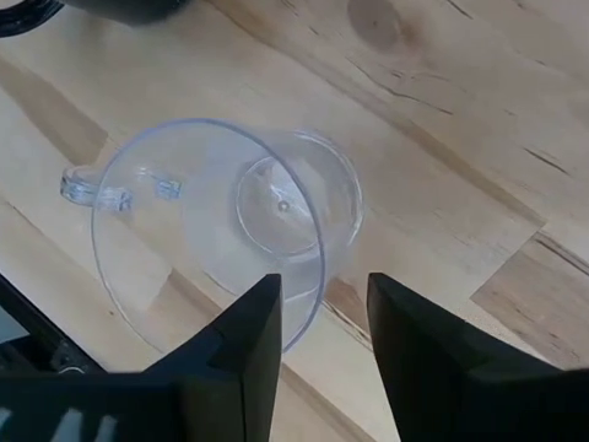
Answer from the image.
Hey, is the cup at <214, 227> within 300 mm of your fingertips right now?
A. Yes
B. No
A
